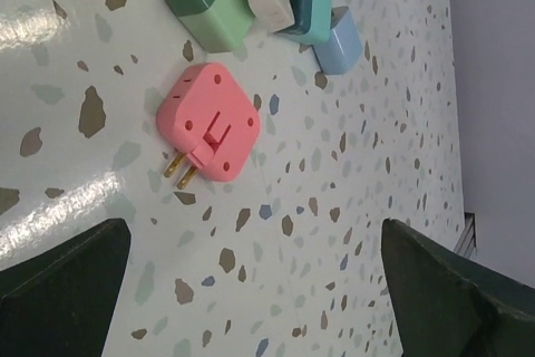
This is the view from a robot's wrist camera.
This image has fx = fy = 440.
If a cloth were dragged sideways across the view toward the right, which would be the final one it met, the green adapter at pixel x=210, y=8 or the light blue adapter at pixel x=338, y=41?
the light blue adapter
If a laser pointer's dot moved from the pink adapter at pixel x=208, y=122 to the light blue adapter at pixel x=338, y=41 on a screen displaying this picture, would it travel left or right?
right
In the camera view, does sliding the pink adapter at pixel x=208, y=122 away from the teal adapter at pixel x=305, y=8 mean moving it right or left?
left
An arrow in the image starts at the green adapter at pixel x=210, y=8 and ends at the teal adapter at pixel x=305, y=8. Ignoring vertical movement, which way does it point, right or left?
right
